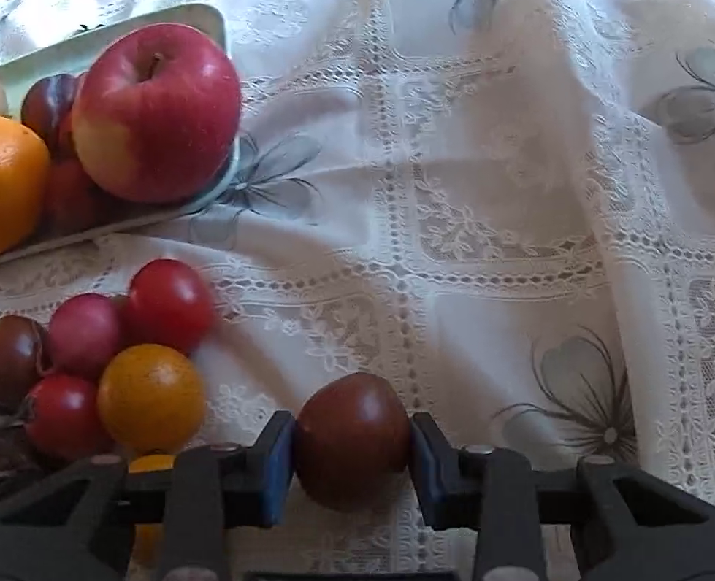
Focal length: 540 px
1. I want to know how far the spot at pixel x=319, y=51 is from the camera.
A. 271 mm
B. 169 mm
A
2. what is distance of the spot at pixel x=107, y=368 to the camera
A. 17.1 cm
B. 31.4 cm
A
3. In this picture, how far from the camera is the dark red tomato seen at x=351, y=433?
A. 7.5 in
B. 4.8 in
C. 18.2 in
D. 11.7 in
B
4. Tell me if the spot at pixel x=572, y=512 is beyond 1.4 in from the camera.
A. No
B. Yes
B
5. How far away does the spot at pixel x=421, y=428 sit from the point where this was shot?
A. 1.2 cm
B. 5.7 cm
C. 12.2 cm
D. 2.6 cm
C
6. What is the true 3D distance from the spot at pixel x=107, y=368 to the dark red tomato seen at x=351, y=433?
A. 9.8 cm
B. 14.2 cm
A
